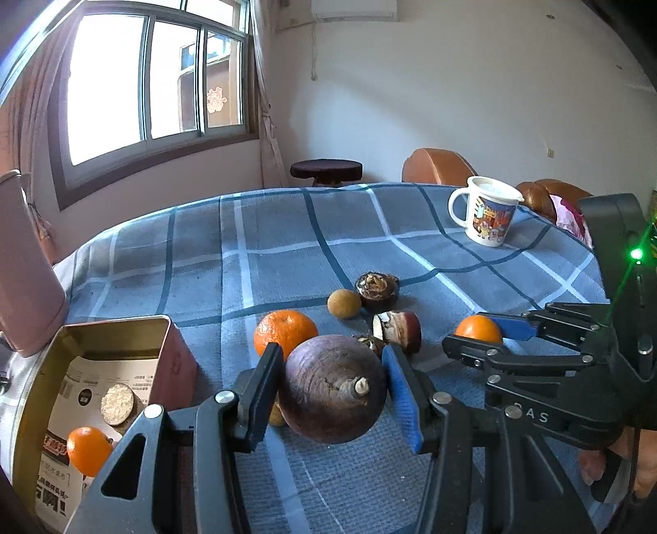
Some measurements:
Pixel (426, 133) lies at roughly 198.3cm from the camera.
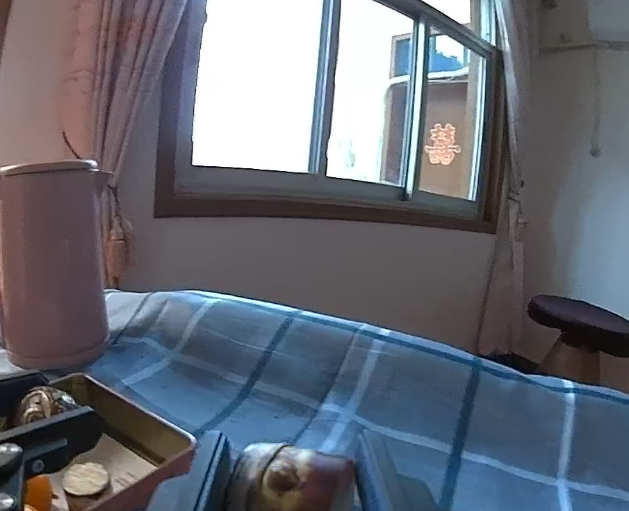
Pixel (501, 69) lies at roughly 213.6cm from the camera.
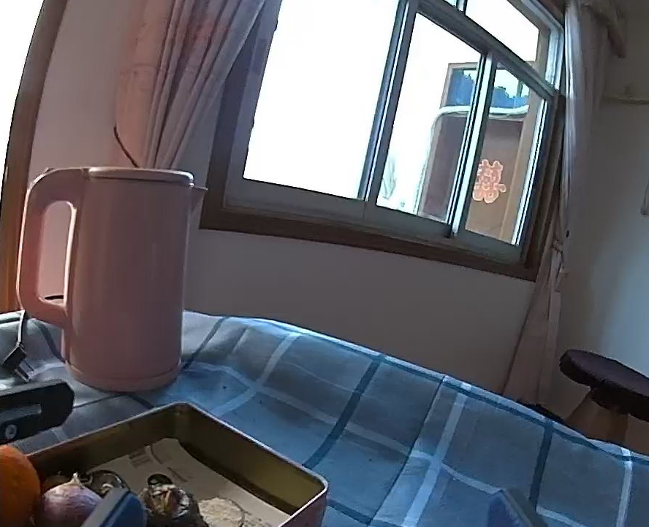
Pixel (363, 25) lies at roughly 149.3cm from the camera.
